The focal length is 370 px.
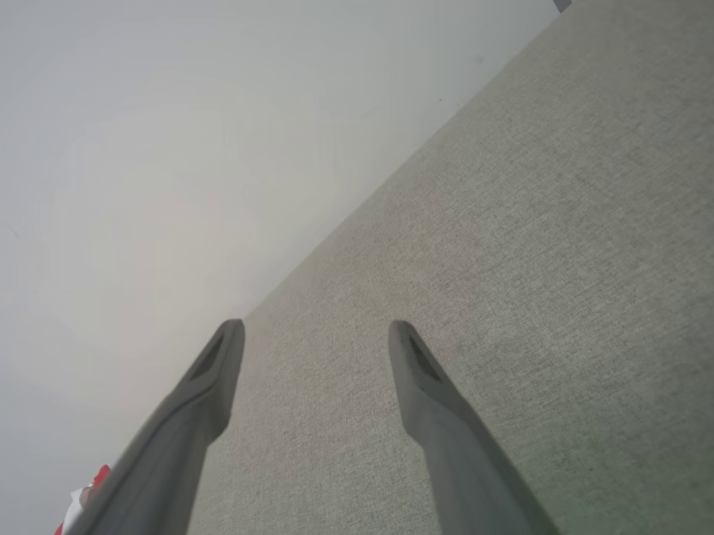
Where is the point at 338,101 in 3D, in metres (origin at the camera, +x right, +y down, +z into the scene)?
(-0.025, -0.224, 0.495)

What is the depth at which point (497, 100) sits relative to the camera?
313 mm

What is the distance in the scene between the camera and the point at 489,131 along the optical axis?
291 millimetres

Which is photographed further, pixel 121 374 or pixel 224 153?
pixel 121 374

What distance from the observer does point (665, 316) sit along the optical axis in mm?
150

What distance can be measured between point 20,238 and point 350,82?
0.576 metres

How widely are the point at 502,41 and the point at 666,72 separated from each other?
0.327 metres

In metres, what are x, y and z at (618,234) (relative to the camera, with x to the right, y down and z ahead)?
(0.116, -0.015, 0.177)

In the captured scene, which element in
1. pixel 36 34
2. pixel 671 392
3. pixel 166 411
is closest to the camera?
pixel 166 411

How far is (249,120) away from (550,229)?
0.421 m

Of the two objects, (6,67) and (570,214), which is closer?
(570,214)

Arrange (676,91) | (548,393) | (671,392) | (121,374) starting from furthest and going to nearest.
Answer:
(121,374)
(676,91)
(548,393)
(671,392)

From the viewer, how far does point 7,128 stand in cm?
44.1

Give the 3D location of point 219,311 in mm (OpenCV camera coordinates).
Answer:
(-260, 84, 670)

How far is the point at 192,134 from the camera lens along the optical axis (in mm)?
487

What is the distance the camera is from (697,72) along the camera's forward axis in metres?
0.192

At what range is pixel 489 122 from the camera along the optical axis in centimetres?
30.0

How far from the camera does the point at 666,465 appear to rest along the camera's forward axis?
12.9 cm

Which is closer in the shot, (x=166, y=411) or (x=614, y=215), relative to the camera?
(x=166, y=411)

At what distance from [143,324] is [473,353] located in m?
0.671

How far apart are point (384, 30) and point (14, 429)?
3.989 feet

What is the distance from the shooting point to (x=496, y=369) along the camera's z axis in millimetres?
183

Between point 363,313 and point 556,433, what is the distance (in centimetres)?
14.9
